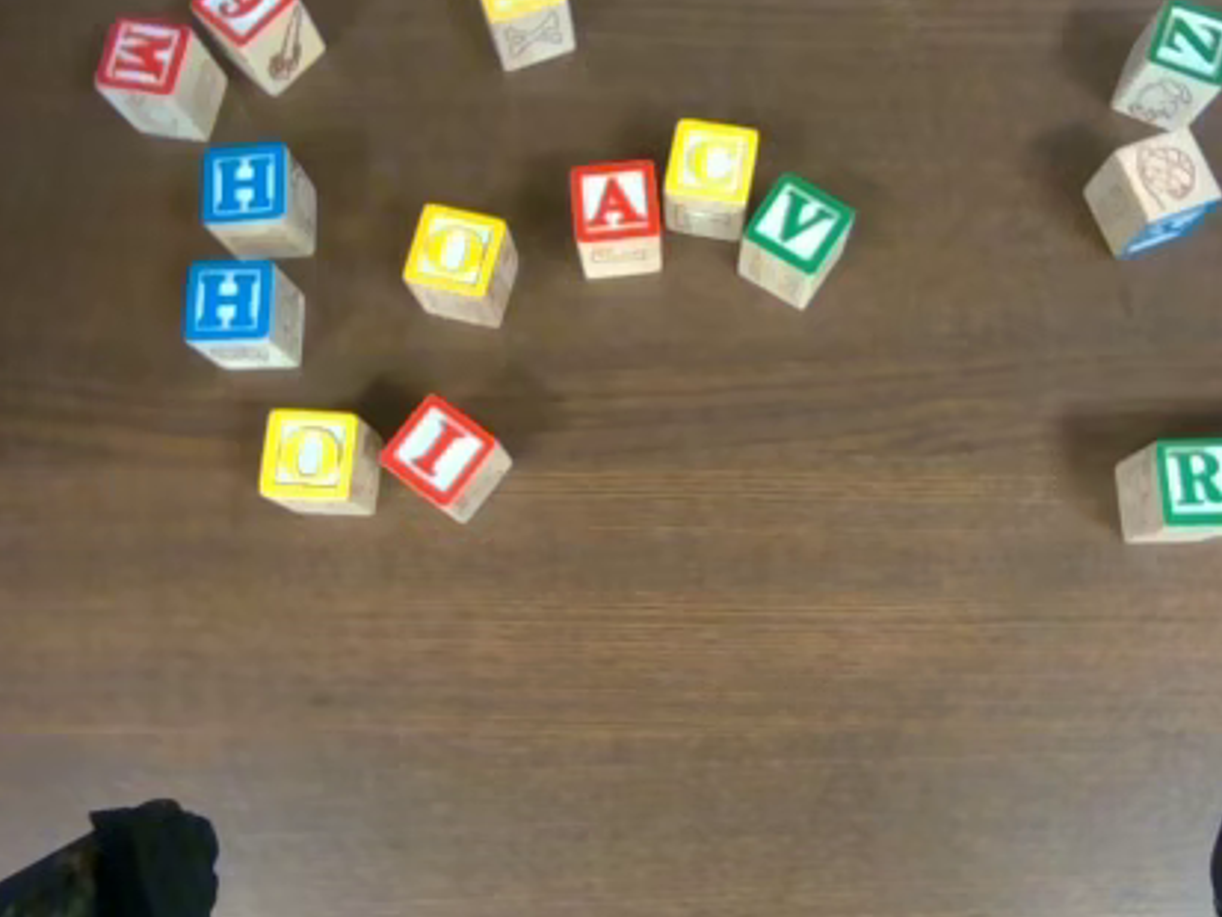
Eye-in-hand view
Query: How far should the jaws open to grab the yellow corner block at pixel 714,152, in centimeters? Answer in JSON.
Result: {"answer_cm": 3.0}
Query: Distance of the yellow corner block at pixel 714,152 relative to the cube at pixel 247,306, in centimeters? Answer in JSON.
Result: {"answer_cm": 17.4}
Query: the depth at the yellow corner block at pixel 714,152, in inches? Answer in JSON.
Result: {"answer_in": 13.6}
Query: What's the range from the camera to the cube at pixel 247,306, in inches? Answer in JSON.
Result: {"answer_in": 13.1}
